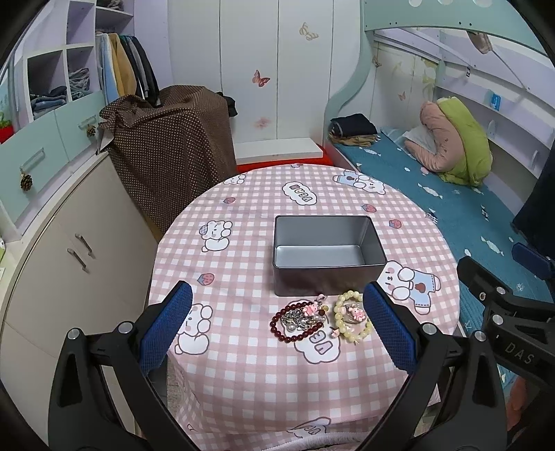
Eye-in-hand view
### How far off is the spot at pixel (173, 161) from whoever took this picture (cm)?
78.9 centimeters.

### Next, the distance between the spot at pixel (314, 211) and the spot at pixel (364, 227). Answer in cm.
12.7 centimeters.

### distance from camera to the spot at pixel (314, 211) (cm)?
42.1 centimeters.

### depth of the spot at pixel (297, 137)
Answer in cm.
158.7 centimeters.

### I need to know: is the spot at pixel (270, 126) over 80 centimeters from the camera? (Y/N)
Y.

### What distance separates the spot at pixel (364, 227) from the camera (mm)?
315 millimeters.

